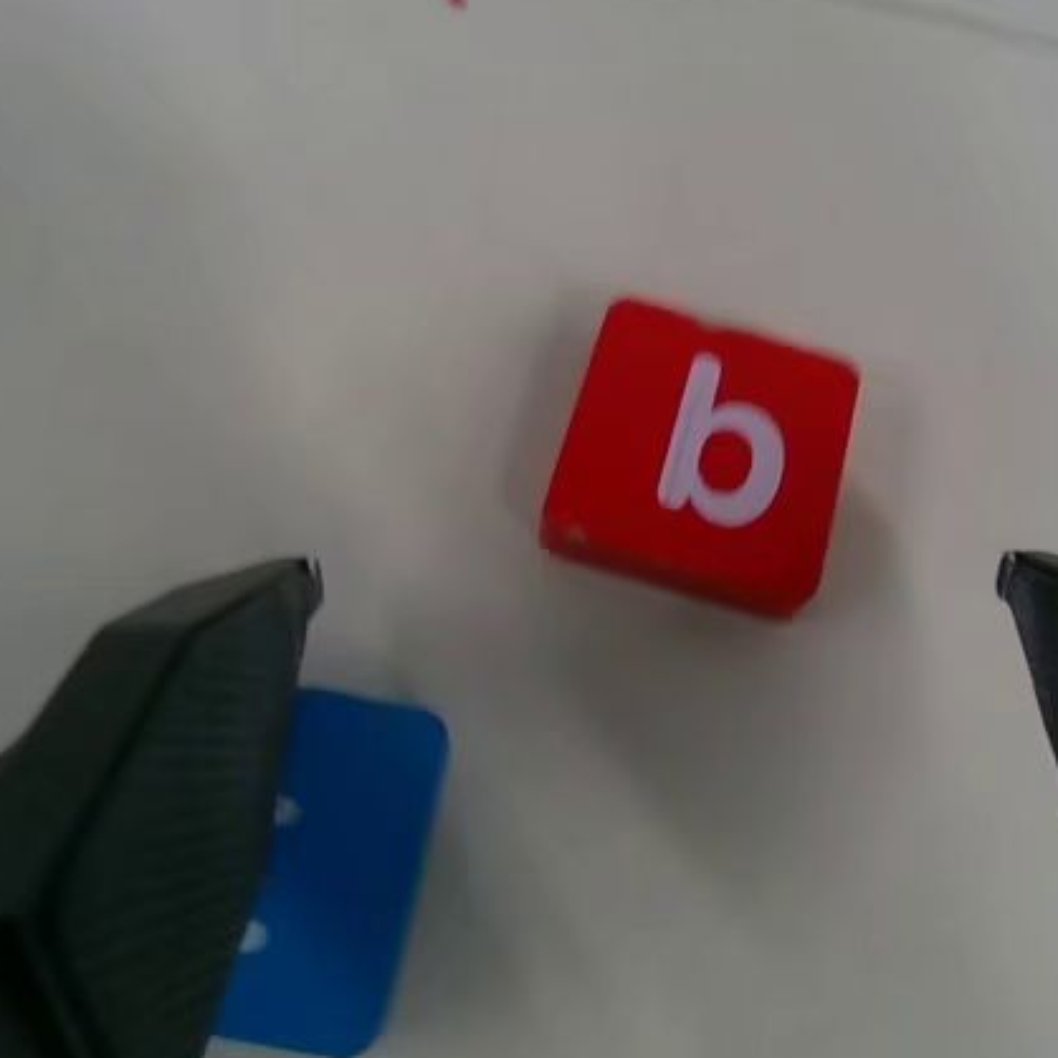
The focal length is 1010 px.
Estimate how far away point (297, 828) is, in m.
0.095
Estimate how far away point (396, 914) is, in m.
0.095
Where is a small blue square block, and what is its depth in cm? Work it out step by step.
Position in the image: (363, 775)
Endpoints: (295, 1049), (381, 705)
Apparent size = √((381 − 295)² + (1049 − 705)²) = 355 px
Actual size ≈ 3.2 cm
Depth = focal length × actual size ÷ apparent size = 1010 × 3.2 ÷ 355 = 9.1 cm
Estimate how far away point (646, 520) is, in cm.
11.2
